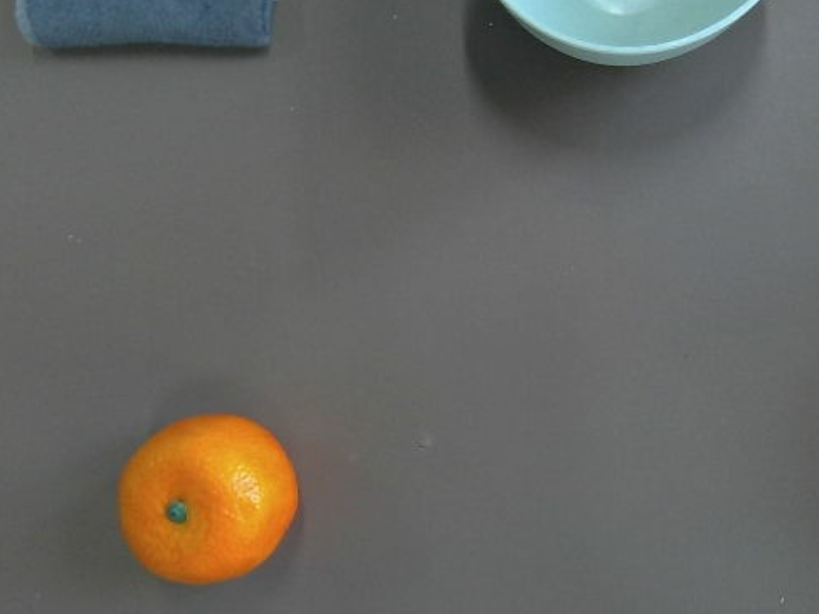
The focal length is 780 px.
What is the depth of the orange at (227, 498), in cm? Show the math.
Physical size ≈ 7.1 cm
Endpoints: (118, 498), (296, 498)
Apparent size = 296 − 118 = 178 px
Depth = focal length × physical size / apparent size = 780 × 7.1 / 178 = 31.1 cm
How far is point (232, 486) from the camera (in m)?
0.317
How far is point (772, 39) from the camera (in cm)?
34.9
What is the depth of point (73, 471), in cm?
37.7
